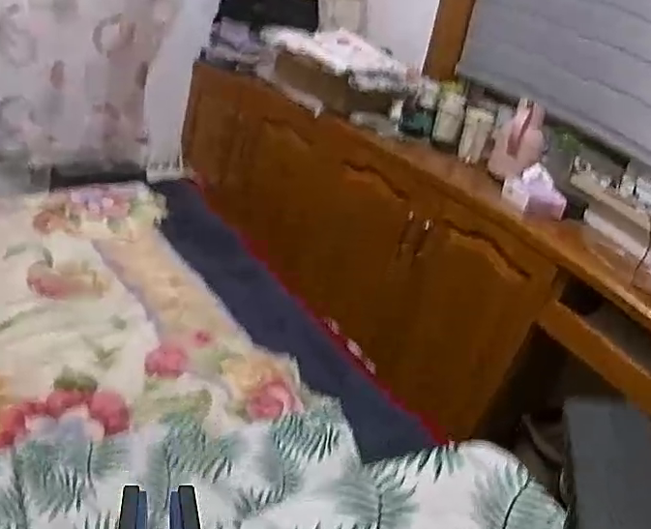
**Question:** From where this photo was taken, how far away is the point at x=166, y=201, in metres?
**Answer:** about 1.40 m

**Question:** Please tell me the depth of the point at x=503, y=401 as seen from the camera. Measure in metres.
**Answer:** about 1.46 m

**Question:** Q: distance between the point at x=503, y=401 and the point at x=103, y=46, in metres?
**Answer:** about 1.66 m

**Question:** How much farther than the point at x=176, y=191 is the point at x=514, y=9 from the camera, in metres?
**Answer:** about 0.31 m

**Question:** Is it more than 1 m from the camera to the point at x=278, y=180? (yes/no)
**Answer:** yes

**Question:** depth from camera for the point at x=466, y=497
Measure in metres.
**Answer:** about 0.42 m

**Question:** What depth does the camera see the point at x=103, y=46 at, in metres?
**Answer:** about 1.86 m

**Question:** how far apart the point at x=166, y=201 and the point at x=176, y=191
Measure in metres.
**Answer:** about 0.06 m

